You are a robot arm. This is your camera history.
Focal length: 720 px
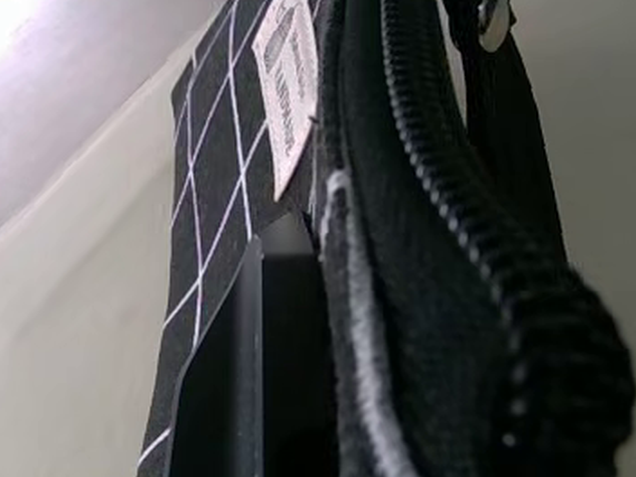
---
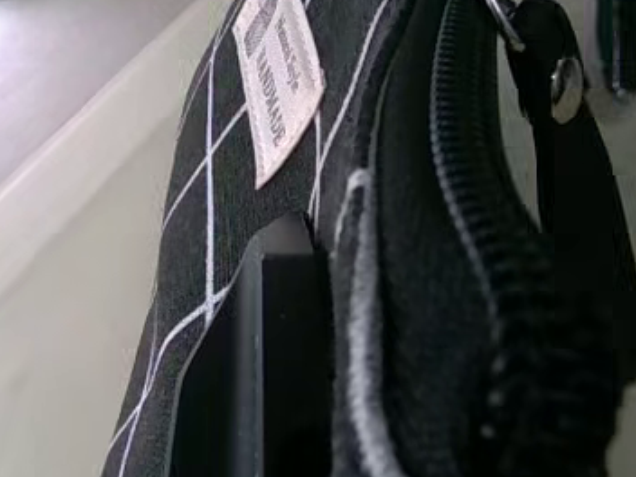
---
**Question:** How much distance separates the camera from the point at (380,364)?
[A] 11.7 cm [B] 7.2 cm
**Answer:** [B]

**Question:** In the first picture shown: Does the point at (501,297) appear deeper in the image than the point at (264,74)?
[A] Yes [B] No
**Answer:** [B]

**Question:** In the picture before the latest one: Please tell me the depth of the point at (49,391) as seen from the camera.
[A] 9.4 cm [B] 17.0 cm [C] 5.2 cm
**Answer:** [B]

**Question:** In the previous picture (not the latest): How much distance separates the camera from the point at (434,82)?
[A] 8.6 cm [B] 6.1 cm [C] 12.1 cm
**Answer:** [A]

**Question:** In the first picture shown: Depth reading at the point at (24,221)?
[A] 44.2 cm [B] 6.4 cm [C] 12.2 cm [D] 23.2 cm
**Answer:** [D]

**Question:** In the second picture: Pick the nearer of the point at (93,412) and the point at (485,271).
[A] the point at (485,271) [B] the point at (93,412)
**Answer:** [A]

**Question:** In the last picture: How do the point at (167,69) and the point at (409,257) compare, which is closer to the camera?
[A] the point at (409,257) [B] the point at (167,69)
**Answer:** [A]

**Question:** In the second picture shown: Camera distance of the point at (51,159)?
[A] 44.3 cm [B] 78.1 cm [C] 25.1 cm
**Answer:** [C]

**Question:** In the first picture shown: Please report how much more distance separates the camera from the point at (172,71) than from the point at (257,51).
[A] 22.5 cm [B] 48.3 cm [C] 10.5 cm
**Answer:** [C]

